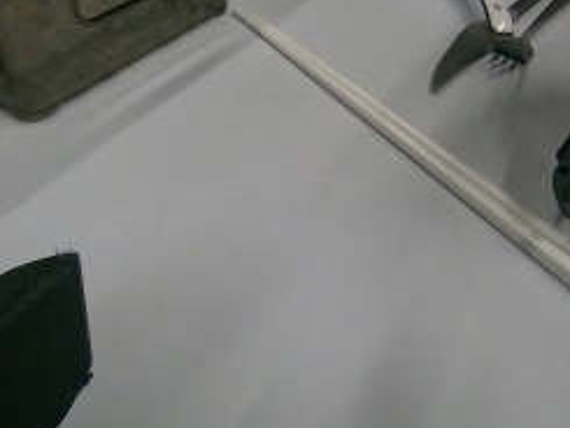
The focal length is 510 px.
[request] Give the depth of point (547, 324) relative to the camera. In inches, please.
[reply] 7.1 inches
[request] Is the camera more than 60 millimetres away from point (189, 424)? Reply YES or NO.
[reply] YES
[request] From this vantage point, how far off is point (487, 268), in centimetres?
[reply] 19.5 centimetres
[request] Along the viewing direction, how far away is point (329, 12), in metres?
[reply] 0.326 metres
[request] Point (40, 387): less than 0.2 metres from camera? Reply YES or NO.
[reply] YES
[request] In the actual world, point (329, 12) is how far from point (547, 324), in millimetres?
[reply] 232 millimetres
